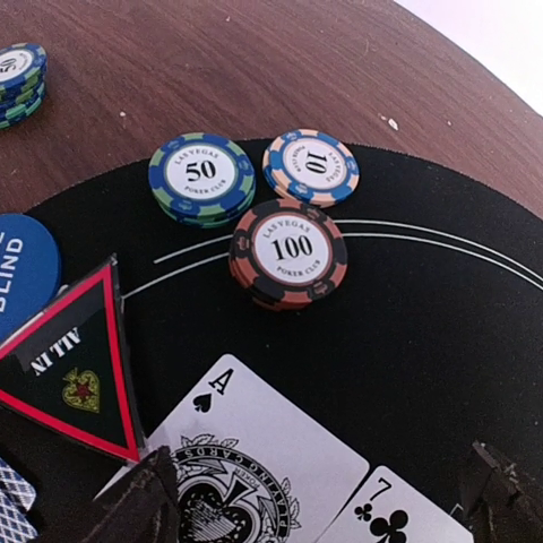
Your fingertips get to the red triangle marker at (59, 372) if you move the hand 3 inches to the left, 1 inch up and 0 inches forward.
The Euclidean distance from the gripper fingertips to the blue button at (7, 263) is 5 inches.
In the gripper's camera frame, the direction toward the card at (386, 511) is down.
The card at (386, 511) sits 4 inches from the camera.
To bring the tool in line with the card at (386, 511), nudge it right.
